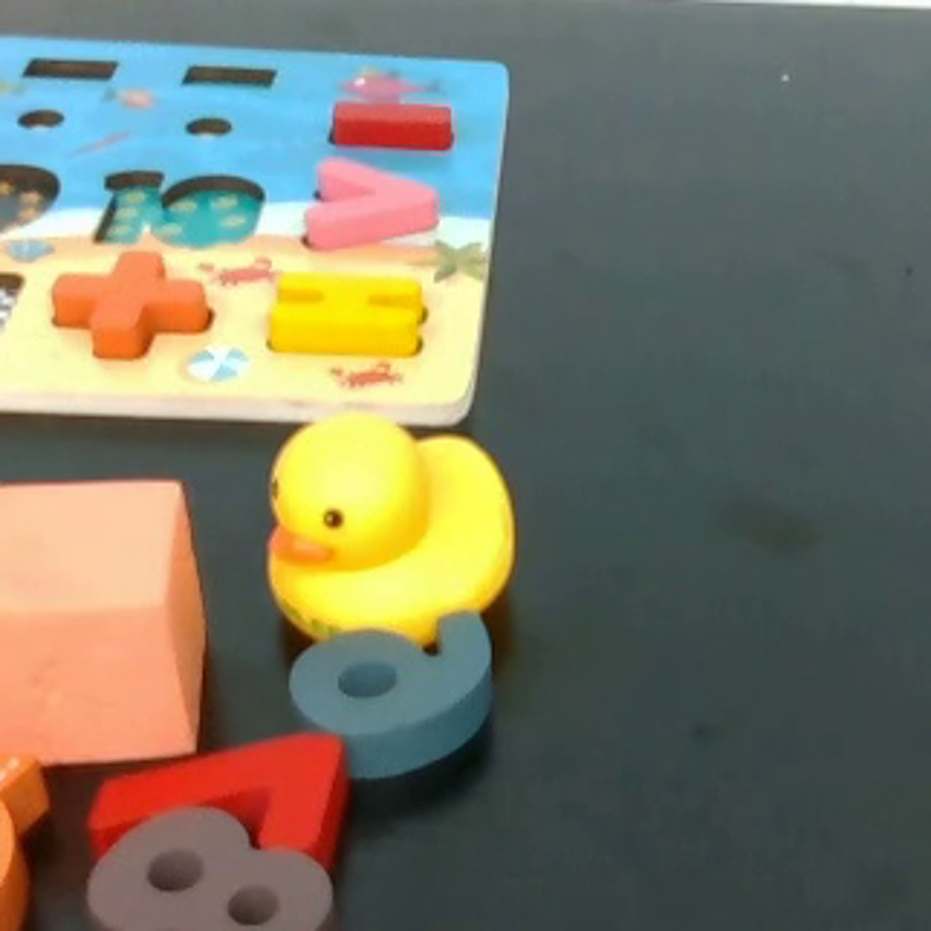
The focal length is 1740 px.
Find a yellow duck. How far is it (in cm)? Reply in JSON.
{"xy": [391, 524], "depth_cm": 29.7}
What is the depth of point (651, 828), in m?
0.287
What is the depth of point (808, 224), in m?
0.428
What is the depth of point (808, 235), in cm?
42.4
